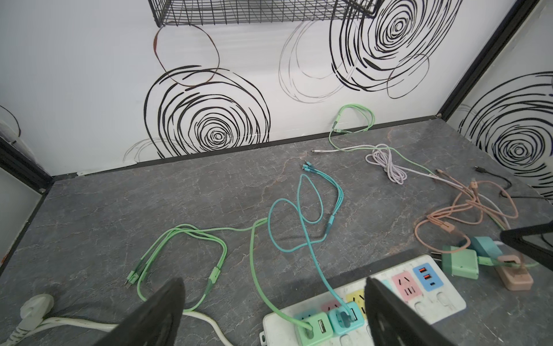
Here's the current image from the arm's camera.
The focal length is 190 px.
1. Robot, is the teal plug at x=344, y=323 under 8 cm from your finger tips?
No.
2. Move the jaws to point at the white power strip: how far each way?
Slide 24.3 cm right and 19.8 cm down.
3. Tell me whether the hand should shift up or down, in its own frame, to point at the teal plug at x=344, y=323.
In the gripper's frame, the vertical direction toward the teal plug at x=344, y=323 is down.
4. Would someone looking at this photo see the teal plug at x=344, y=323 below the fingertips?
Yes.
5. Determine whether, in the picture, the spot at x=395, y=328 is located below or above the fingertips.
The spot at x=395, y=328 appears below the fingertips in the picture.
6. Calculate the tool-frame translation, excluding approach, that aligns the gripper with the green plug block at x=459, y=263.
The gripper should go 31.7 cm right and 18.3 cm down.
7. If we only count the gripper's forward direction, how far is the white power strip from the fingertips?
Roughly 12.5 cm.
